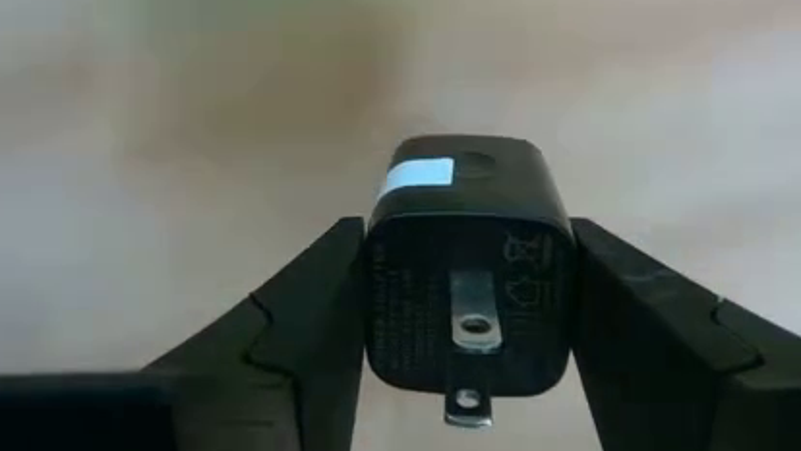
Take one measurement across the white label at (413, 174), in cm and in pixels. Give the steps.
Physical size ≈ 1.1 cm
Edges: (386, 180), (453, 167)
Size in the image = √((453 − 386)² + (180 − 167)²) = 68 px
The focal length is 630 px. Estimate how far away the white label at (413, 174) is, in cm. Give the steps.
Distance from the camera = focal length × physical size ÷ size in the image = 630 × 1.1 ÷ 68 = 10.2 cm
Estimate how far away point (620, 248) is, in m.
0.092
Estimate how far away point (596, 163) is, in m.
0.195
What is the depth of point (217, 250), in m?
0.183
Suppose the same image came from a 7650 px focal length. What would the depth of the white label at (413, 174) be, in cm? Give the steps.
Distance from the camera = focal length × physical size ÷ size in the image = 7650 × 1.1 ÷ 68 = 123.8 cm
